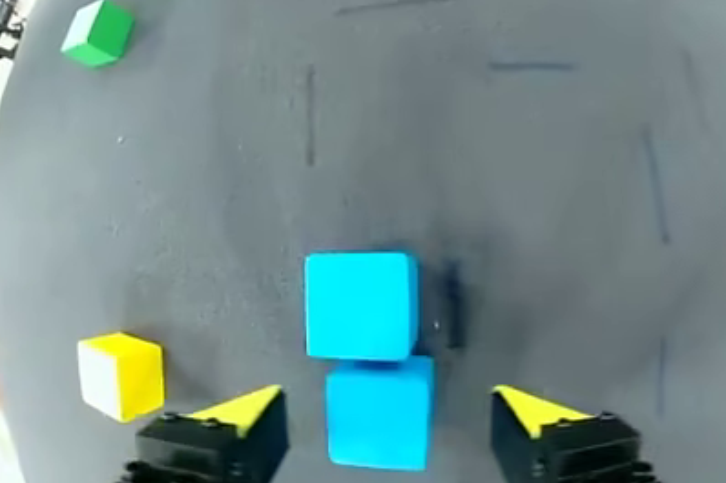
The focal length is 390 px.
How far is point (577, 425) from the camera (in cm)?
7.7
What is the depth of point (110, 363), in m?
0.12
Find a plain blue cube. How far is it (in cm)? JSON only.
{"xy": [360, 294], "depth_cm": 10.5}
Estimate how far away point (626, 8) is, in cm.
12.1
